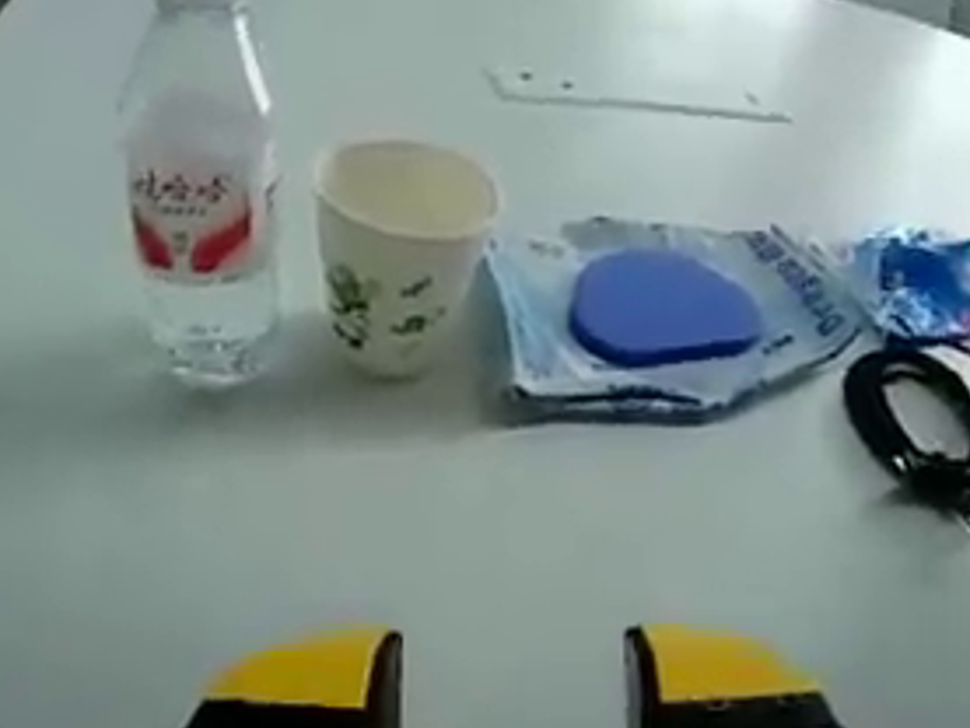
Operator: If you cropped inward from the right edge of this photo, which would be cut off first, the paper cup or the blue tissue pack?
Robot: The blue tissue pack.
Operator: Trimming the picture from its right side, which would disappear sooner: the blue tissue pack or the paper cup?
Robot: The blue tissue pack.
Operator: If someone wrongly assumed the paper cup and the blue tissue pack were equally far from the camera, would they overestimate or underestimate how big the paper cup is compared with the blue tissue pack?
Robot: Overestimate.
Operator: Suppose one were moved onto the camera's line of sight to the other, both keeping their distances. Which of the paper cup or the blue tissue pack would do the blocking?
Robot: The paper cup.
